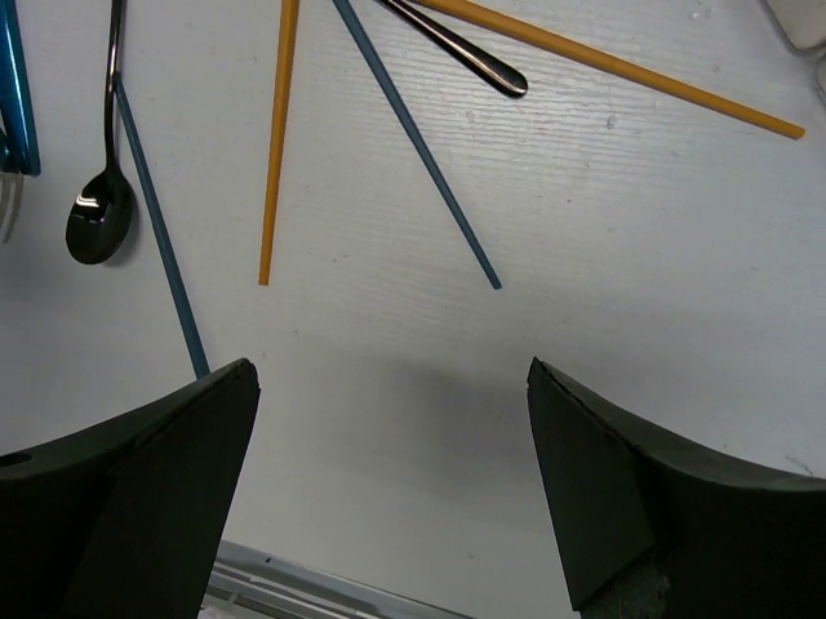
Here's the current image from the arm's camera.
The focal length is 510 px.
Q1. Robot, how far are your fingertips from the black spoon at 98,222?
A1. The black spoon at 98,222 lies roughly 22.3 centimetres from the fingertips.

Q2. Does the end effector have to travel left to line up with the orange chopstick at 574,48? Reply YES or NO.
A2. NO

Q3. Report the depth value at the orange chopstick at 574,48.
A3. Along the camera's viewing axis, the orange chopstick at 574,48 is 22.6 centimetres out.

